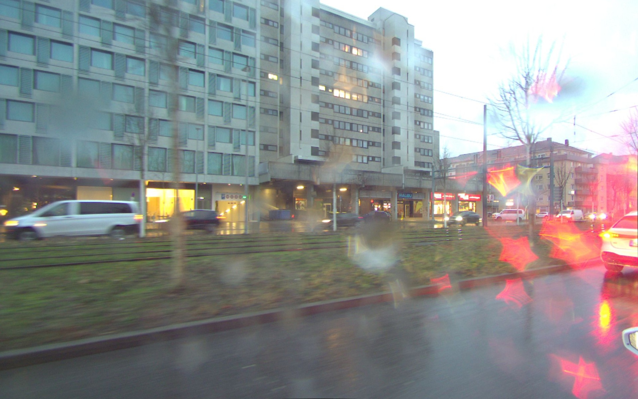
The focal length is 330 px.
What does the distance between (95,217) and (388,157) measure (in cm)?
5437

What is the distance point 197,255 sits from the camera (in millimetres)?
8200

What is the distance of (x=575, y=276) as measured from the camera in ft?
24.1

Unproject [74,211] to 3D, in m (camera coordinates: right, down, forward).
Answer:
(-11.20, 0.44, 14.82)

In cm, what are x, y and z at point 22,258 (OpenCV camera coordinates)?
(-694, 126, 760)

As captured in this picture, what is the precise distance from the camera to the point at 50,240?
1180 cm

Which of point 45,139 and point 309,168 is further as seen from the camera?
point 309,168

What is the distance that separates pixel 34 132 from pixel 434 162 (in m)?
33.9

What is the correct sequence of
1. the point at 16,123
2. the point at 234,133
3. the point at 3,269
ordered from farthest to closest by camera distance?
1. the point at 234,133
2. the point at 16,123
3. the point at 3,269

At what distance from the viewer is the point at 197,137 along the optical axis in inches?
1398

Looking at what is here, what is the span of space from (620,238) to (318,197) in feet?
142

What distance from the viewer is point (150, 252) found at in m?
8.76

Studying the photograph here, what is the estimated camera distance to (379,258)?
8314 millimetres

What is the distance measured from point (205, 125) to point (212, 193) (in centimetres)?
748

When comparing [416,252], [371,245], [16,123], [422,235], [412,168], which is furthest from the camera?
[412,168]

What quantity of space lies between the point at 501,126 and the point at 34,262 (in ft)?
42.6

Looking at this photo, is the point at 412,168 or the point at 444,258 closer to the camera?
the point at 444,258

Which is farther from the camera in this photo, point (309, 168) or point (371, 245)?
point (309, 168)

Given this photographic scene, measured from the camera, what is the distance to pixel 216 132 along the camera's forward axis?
3850 centimetres

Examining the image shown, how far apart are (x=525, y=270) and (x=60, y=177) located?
1493 inches

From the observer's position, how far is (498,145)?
10.5 m

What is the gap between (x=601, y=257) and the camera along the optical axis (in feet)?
23.6

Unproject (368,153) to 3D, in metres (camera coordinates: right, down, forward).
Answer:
(8.90, -8.88, 62.17)
